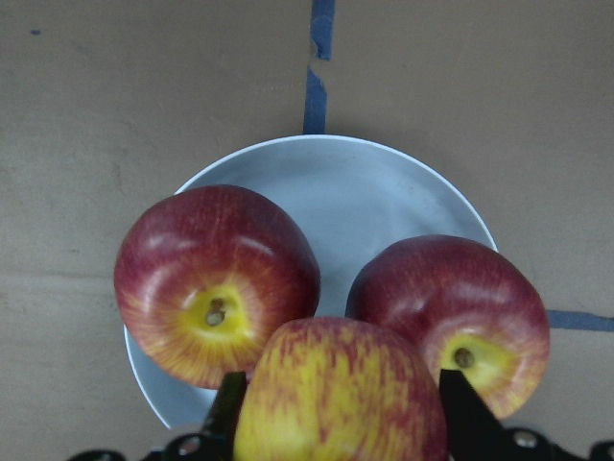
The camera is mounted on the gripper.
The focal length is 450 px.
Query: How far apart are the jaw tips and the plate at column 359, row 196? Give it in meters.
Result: Roughly 0.090 m
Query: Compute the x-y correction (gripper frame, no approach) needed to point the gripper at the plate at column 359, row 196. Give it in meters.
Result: Right 0.011 m, up 0.069 m
